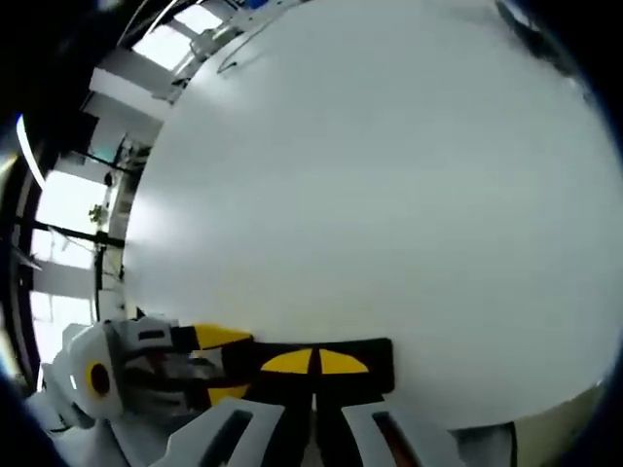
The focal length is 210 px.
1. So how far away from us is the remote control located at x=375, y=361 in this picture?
107 millimeters
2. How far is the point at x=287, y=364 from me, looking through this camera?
85 millimeters
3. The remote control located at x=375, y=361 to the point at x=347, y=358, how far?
29 millimeters
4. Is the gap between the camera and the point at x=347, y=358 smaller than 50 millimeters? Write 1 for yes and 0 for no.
0
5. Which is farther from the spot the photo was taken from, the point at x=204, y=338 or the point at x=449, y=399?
the point at x=204, y=338
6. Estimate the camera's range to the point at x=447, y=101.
115 millimeters
